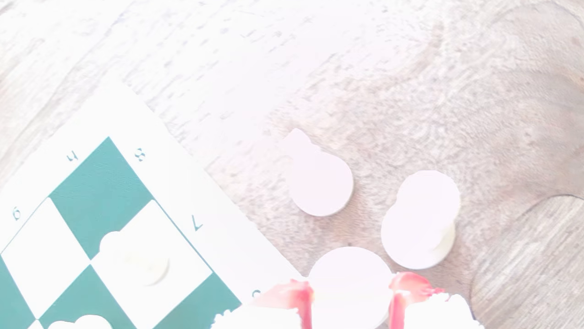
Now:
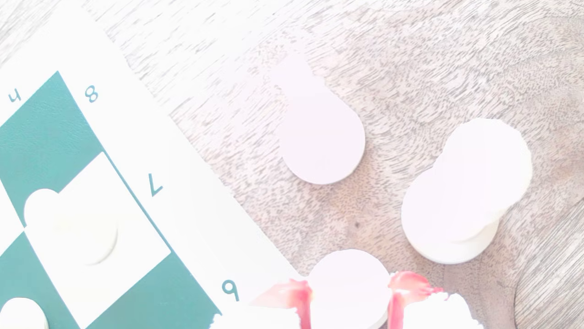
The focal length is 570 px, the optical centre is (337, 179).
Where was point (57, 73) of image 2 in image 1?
[108, 138]
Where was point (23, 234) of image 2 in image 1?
[89, 266]
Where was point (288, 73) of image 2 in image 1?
[293, 140]
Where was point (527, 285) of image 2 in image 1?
[479, 282]
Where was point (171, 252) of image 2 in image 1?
[212, 273]
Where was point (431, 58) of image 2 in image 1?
[401, 115]
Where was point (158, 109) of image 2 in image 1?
[195, 165]
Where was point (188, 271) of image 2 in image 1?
[226, 286]
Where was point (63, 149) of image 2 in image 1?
[120, 198]
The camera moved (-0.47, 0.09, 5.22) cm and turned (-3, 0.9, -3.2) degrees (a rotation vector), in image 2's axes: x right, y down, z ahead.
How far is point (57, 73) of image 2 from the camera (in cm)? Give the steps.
Same point in image 1: (108, 138)
Lens distortion: too large to triangulate
Estimated depth ≈ 16.2 cm
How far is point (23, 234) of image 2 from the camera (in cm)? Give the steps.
Same point in image 1: (89, 266)
Lens distortion: too large to triangulate
Estimated depth ≈ 14.9 cm
